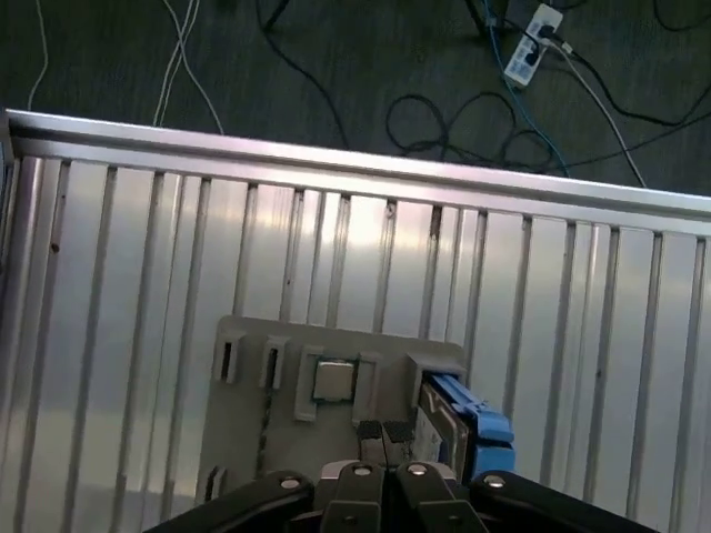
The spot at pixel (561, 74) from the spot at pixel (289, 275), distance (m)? 1.24 m
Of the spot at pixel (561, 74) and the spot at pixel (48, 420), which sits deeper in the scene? the spot at pixel (561, 74)
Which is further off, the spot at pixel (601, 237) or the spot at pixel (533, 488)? the spot at pixel (601, 237)
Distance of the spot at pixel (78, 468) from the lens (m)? 0.37 m
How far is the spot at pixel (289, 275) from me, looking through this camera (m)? 0.38 m
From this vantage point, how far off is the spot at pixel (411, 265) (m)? 0.38 m
